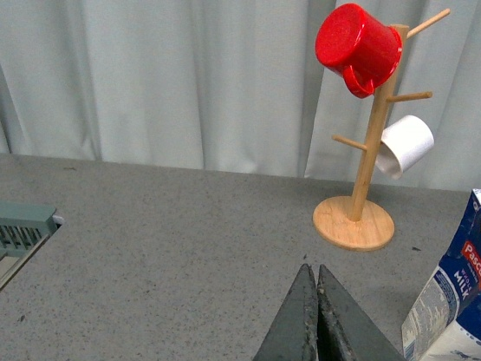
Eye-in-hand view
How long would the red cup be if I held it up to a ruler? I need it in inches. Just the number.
3.6
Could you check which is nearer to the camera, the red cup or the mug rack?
red cup
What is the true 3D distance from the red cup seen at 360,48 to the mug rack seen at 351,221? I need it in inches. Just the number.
10.8
